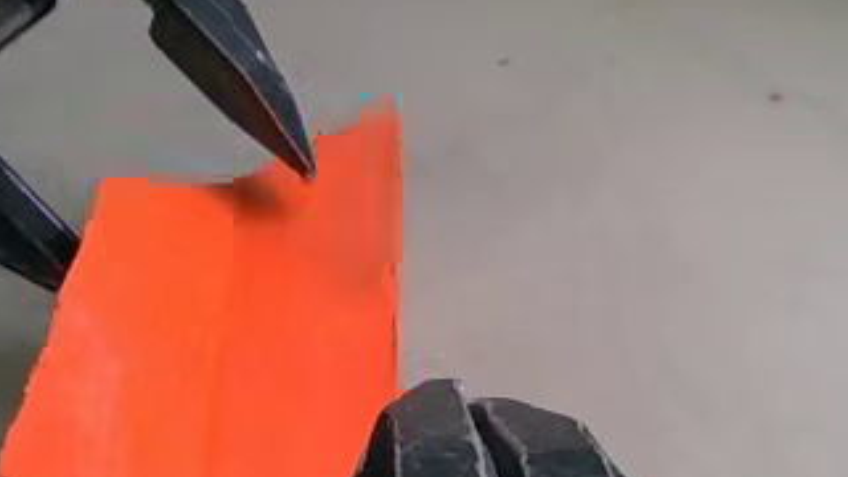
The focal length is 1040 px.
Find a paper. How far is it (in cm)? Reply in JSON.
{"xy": [221, 369], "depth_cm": 21.2}
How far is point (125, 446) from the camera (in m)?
0.179
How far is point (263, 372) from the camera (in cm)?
21.4
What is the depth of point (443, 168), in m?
0.259
